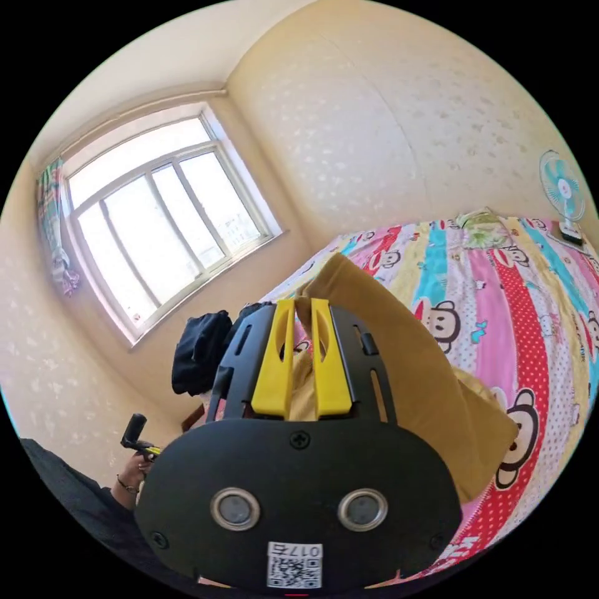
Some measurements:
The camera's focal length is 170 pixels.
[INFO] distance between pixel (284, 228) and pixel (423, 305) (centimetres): 199
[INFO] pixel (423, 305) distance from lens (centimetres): 62
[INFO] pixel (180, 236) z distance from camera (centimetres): 162
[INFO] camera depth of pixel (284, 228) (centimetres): 217
